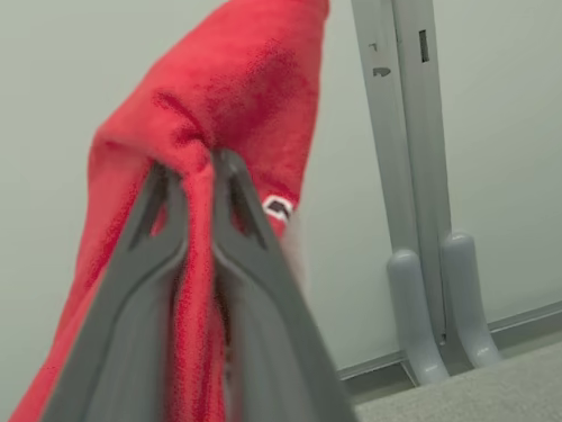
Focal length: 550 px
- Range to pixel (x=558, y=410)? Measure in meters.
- It's 0.37 meters away.
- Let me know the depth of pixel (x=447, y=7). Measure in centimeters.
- I'd say 56 centimeters.
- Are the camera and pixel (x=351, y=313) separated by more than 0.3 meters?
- Yep
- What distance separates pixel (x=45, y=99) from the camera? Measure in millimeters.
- Looks like 496 millimeters.
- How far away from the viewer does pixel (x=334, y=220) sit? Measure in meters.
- Roughly 0.65 meters.
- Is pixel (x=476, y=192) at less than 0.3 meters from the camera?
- Nope
